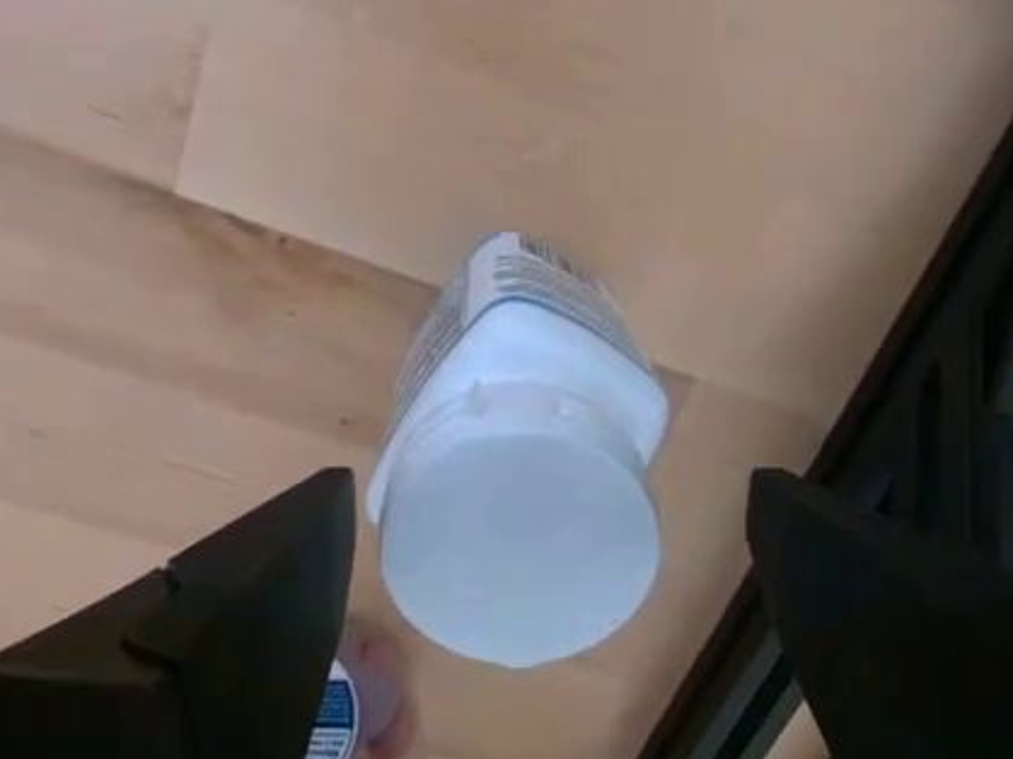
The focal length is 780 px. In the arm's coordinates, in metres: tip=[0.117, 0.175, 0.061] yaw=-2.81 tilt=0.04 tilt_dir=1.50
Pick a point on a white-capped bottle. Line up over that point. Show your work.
White-capped bottle: at (506, 479)
Spot straight below the gripper: (561, 498)
Error right in the image ≈ -0.008 m
Error up in the image ≈ 0.004 m
Image right, in the arm's axes = (cos(yaw), sin(yaw)) = (cos(-2.81), sin(-2.81)) = (-0.946, -0.326)
Image up, in the arm's axes = (-sin(yaw), cos(yaw)) = (0.326, -0.946)
Move = error right · image right + error up · image up = -0.008 · (-0.946, -0.326) + 0.004 · (0.326, -0.946) = (0.009, -0.001) m
Target = tip + move = (0.117, 0.175) + (0.009, -0.001) = (0.126, 0.174) m
Distance to move = √(0.009² + (-0.001)²) = 0.009 m
Lined up before moving (within 0.02 m)? 0.009 < 0.02, so yes
